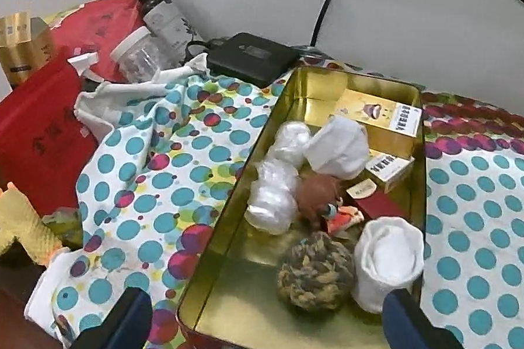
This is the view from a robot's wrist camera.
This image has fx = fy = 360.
Would the yellow plush duck have to move rightward in the picture to reach its centre?
Options: no | yes
-> yes
Going to the woven ball after the yellow plush duck, would the gripper head right or left?
Options: left | right
-> right
If the robot collected items in top-down order as shown in the photo, which of the spray bottle at [163, 17] or the woven ball would be collected later?
Options: the spray bottle | the woven ball
-> the woven ball
Reading the photo row by row from the top, which of the woven ball or the spray bottle at [163, 17] would you reach first?
Options: the spray bottle | the woven ball
-> the spray bottle
After trading the spots of the woven ball and the spray bottle at [163, 17], which way would the woven ball have moved in the picture, left or right?
Options: right | left
-> left
If the woven ball is ranked as less distant from the camera than the yellow plush duck, is that ranking correct or wrong?
Options: correct | wrong
-> correct
